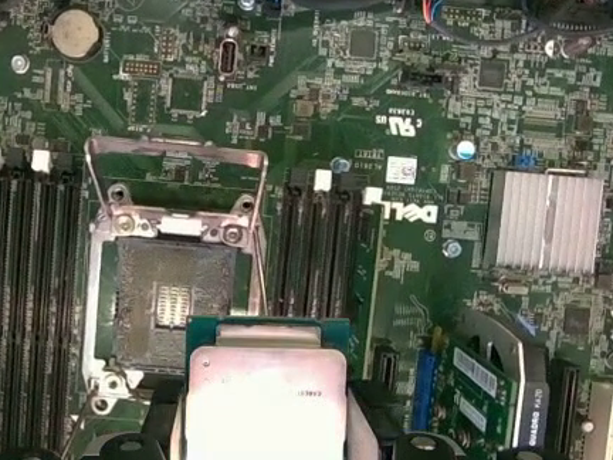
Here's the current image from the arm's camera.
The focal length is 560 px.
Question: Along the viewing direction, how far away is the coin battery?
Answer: 9.3 in

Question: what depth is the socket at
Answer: 9.7 in

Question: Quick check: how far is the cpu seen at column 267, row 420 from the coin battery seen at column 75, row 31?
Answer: 6.8 in

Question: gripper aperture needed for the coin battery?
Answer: 0.8 in

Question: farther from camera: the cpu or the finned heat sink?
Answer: the finned heat sink

